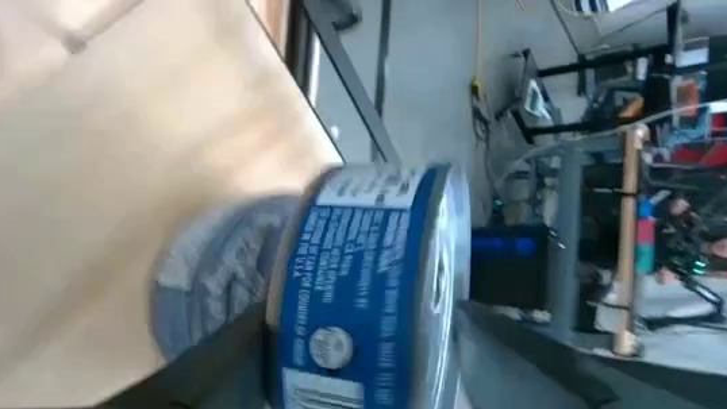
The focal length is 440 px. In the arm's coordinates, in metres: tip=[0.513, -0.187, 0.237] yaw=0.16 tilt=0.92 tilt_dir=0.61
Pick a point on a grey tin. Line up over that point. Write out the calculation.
Grey tin: pixel (212, 270)
Going straight down, the gripper lands at: (168, 290)
Error right in the picture ~ -0.007 m (as if seen from straight overhead; perspective puts the point's pixel right of the landing spot)
Error up in the picture ~ 0.009 m
Picture right, in the arm's axes = (cos(yaw), sin(yaw)) = (cos(0.16), sin(0.16)) = (0.987, 0.159)
Picture up, in the arm's axes = (-sin(yaw), cos(yaw)) = (-0.159, 0.987)
Move = error right * picture right + error up * picture up = -0.007 * (0.987, 0.159) + 0.009 * (-0.159, 0.987) = (-0.008, 0.008) m
Target = tip + move = (0.513, -0.187) + (-0.008, 0.008) = (0.505, -0.179) m
Distance to move = sqrt((-0.008)**2 + 0.008**2) = 0.011 m
Lined up before moving (within 0.02 m)? 0.011 < 0.02, so yes
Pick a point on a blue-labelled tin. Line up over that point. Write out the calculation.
Blue-labelled tin: pixel (368, 324)
Going straight down, the gripper lands at: (168, 290)
Error right in the picture ~ -0.021 m (as if seen from straight overhead; perspective puts the point's pixel right of the landing spot)
Error up in the picture ~ 0.003 m
Picture right, in the arm's axes = (cos(yaw), sin(yaw)) = (cos(0.16), sin(0.16)) = (0.987, 0.159)
Picture up, in the arm's axes = (-sin(yaw), cos(yaw)) = (-0.159, 0.987)
Move = error right * picture right + error up * picture up = -0.021 * (0.987, 0.159) + 0.003 * (-0.159, 0.987) = (-0.021, 0.000) m
Target = tip + move = (0.513, -0.187) + (-0.021, 0.000) = (0.492, -0.187) m
Distance to move = sqrt((-0.021)**2 + 0.000**2) = 0.021 m
Lined up before moving (within 0.02 m)? 0.021 >= 0.02, so no
